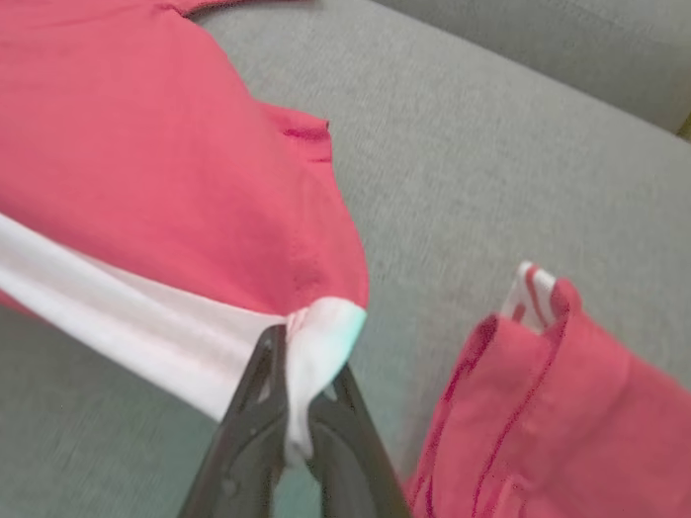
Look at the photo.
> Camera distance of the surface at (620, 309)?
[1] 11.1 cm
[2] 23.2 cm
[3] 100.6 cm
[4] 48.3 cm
2
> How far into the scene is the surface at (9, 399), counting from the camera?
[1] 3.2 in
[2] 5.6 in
2
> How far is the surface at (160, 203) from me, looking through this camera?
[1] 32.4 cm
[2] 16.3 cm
2
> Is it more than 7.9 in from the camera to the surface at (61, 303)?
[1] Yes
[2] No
2
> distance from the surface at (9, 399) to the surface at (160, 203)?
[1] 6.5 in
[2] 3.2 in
2
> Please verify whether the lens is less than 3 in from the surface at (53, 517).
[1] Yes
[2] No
2
